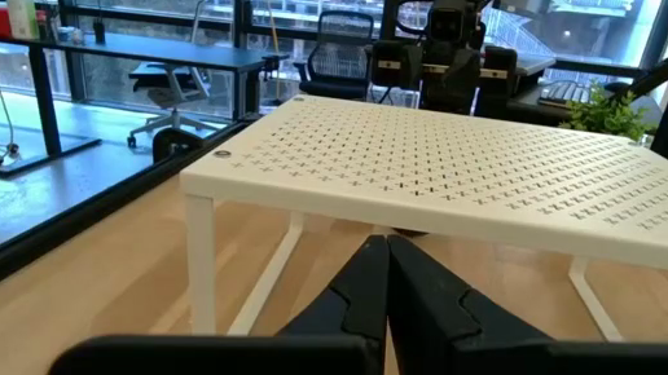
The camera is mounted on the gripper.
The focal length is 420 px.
does the point at (194,263) sit closer to the lens than the point at (299,74) does
a: Yes
b: No
-> a: Yes
Ranking the point at (276,91) and the point at (124,186) by distance from the camera, which comes out farther?
a: the point at (276,91)
b: the point at (124,186)
-> a: the point at (276,91)
What's the distance to the point at (541,56) from the camera position?
a: 1.4 m
b: 0.7 m
-> a: 1.4 m
Let me know the depth of the point at (51,230).
a: 0.4 m
b: 0.3 m
-> a: 0.4 m
Between the point at (124,186) and the point at (194,263), what's the distance?
a: 0.2 m
b: 0.3 m
-> b: 0.3 m
Between the point at (276,91) and the point at (541,56), how far is it?
a: 2.3 m
b: 1.5 m
-> a: 2.3 m
Please report the distance between the lens and the point at (317,89).
a: 5.3 m
b: 3.3 m
c: 8.5 m
d: 13.8 m
-> b: 3.3 m
